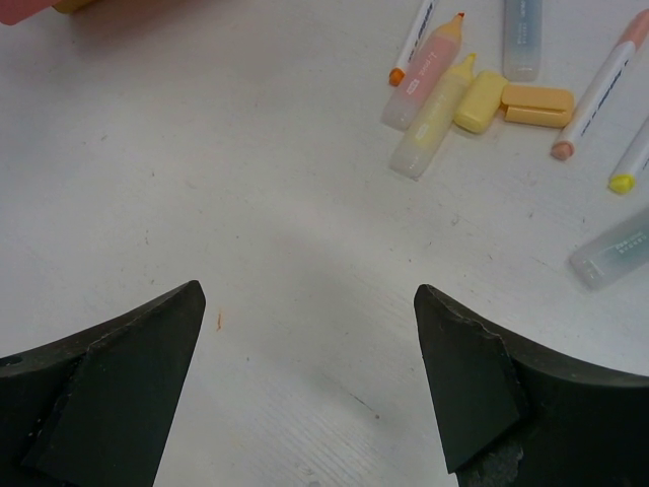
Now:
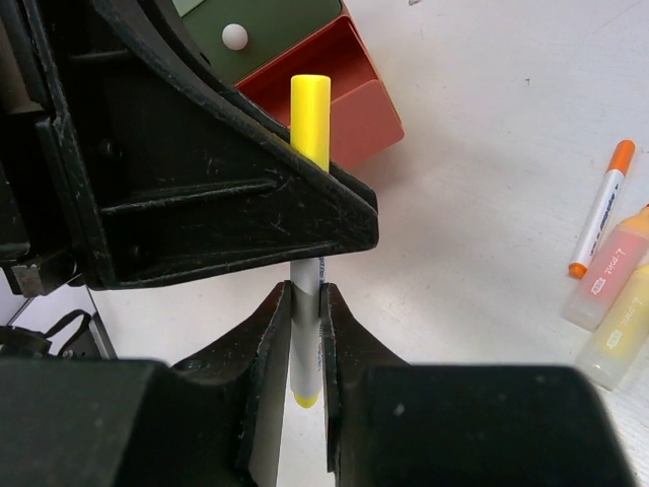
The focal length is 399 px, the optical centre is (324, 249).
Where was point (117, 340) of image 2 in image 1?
out of view
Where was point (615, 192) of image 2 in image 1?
[432, 2]
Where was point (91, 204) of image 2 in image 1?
out of view
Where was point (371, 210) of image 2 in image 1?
moved
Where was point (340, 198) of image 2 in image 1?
out of view
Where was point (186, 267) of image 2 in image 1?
moved
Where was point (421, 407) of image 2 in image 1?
on the gripper
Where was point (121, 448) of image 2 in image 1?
on the gripper
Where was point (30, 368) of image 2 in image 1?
on the gripper
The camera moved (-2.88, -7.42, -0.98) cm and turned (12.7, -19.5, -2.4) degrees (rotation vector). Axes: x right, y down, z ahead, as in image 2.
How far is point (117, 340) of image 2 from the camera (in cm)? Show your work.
Match in image 1: out of view, so can't triangulate
Depth ≈ 52.6 cm
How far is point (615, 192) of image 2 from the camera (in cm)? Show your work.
Match in image 1: (432, 2)
Lens distortion: small
Corrected for the turn = (432, 2) rotated by (-12.7, 19.5, 2.4) degrees = (587, 91)
Disparity in y = 91 - 192 = -101 px
Pixels from centre = 91 - 249 = -158 px
Depth = (focal length · move down - pixels from centre · move ahead) / disparity = (399 · (-7.42) - (-158) · (-0.98)) / (-101) = (-2960.58 - 154.84) / (-101) = -3115.42 / (-101) = 30.8 cm
